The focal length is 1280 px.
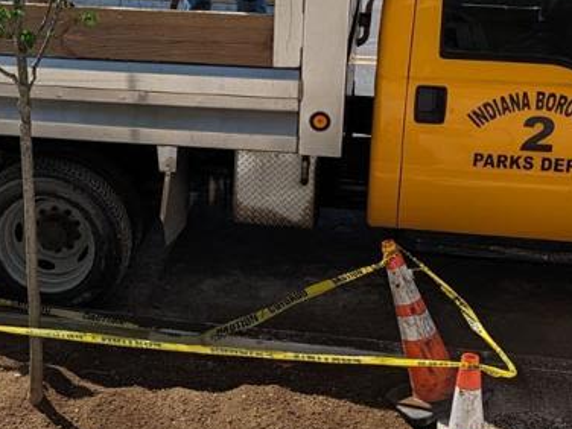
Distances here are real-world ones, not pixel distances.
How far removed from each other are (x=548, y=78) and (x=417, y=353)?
1324mm

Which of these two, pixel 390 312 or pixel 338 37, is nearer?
pixel 338 37

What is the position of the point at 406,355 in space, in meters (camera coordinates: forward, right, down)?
(5.70, 0.51, 0.60)

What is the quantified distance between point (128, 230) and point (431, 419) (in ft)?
5.77

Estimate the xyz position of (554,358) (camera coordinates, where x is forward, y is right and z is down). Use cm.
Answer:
(629, 123, 67)

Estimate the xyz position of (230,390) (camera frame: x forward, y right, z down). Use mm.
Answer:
(5695, -249, 770)

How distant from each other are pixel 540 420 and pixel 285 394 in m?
1.07

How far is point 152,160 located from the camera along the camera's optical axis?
6.38 metres

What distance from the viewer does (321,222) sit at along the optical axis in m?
7.93

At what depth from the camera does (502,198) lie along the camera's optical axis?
6.01 m

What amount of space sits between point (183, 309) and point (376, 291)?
1047 mm

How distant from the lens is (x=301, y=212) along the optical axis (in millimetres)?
6206

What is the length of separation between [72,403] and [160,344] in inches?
19.1

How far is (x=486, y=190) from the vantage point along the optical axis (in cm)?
600

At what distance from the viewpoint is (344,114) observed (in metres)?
5.87

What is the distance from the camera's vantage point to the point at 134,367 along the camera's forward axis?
5.87 m

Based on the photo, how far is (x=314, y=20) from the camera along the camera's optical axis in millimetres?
5676

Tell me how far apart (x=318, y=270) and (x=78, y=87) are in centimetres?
199

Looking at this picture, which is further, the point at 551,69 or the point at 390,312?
the point at 390,312

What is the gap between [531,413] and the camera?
5.70 m
